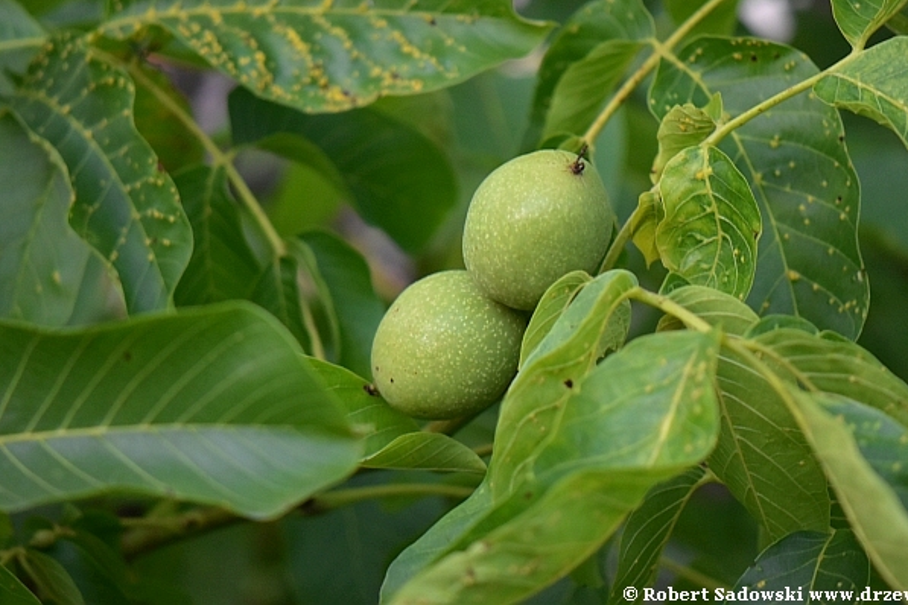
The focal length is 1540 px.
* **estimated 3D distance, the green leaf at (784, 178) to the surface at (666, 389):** 12 centimetres
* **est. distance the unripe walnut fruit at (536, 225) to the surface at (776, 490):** 9 centimetres
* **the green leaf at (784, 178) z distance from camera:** 44 centimetres
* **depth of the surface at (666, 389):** 33 centimetres
